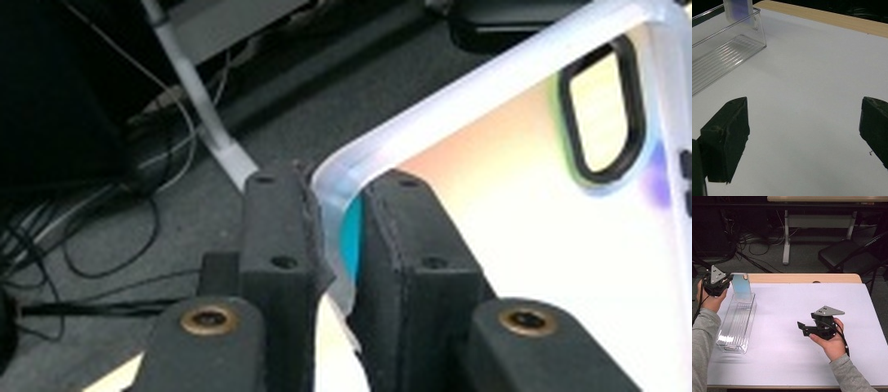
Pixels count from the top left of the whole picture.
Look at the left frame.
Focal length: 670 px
point [576, 350] distance from lens	7 cm
farther object (point [350, 41] | point [13, 65])	point [350, 41]
point [63, 8] depth estimate	159 cm
point [436, 78] depth estimate	165 cm
